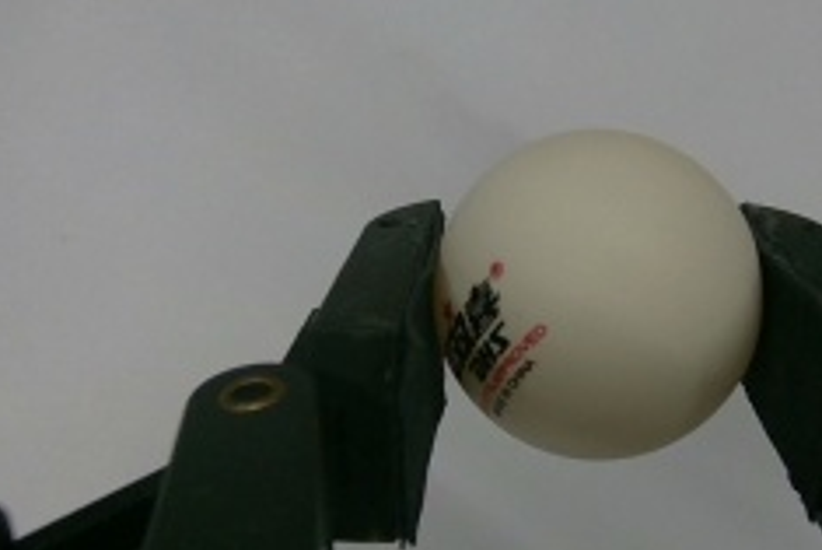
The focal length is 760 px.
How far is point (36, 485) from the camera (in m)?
0.172
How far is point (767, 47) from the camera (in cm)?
24.5
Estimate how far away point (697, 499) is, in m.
0.185
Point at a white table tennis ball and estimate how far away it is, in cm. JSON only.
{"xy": [596, 285], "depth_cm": 7.7}
